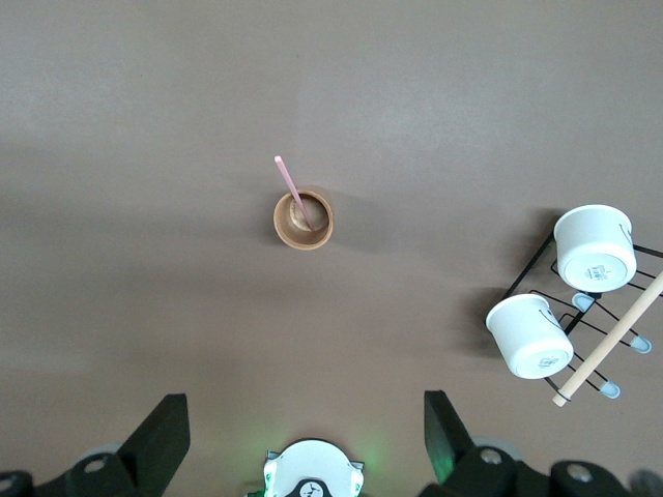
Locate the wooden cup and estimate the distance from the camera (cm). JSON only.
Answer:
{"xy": [300, 222], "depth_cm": 62.3}

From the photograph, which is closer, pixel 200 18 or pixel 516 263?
pixel 200 18

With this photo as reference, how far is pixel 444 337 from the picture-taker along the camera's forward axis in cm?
69.7

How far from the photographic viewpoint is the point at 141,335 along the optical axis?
2.351 feet

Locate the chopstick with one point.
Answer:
[290,185]

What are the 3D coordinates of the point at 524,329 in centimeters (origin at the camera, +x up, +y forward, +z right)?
(-10.8, 54.2, 25.9)

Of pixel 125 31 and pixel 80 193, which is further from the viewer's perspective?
pixel 80 193

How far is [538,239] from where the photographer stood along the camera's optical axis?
652mm

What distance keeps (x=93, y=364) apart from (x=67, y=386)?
73 mm

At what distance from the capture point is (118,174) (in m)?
0.65

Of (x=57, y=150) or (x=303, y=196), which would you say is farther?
(x=57, y=150)

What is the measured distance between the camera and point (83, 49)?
0.61 m

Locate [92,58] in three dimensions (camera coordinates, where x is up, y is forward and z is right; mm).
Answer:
(295, 611, -372)

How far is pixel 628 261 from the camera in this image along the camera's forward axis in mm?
493

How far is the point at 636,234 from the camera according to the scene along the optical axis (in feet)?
2.11

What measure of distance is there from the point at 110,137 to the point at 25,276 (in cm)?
30.0

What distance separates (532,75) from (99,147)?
2.246 feet

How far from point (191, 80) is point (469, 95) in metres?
0.43

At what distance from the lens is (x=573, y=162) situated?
622 millimetres
